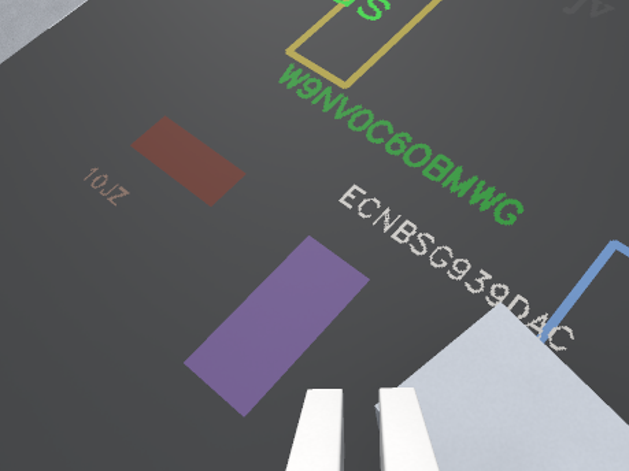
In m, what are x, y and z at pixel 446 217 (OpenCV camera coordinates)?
(0.036, -0.005, 0.184)

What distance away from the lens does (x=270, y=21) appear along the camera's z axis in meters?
0.230

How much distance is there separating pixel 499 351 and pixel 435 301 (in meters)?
0.031

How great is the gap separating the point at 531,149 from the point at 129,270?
11.6 centimetres

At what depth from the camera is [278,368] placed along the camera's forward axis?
0.169 m

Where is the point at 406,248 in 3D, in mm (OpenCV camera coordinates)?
(24, 3, 181)

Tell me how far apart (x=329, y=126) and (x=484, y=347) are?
8.9 centimetres

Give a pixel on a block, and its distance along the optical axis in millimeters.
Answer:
(573, 459), 130 millimeters

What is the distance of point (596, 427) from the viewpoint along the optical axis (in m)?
0.132

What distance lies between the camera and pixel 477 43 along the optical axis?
21.4 cm

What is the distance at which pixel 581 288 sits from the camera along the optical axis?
6.64 inches

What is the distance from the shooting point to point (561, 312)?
0.545 feet

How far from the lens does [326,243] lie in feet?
0.606

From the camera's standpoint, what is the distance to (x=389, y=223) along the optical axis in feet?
0.608
